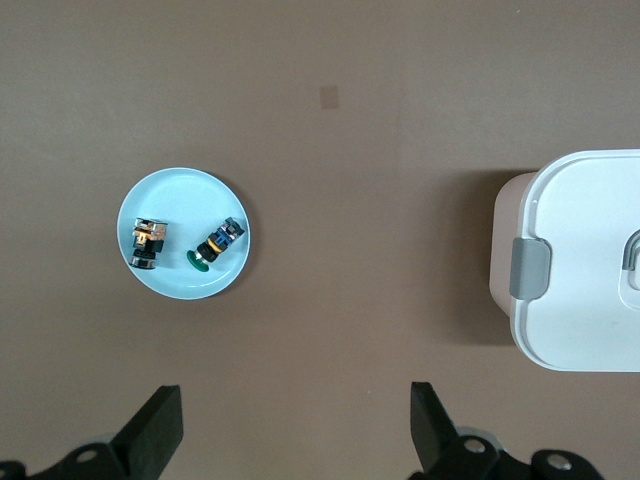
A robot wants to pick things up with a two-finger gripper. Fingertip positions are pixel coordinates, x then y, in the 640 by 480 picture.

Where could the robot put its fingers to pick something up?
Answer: [[130, 244], [175, 251]]

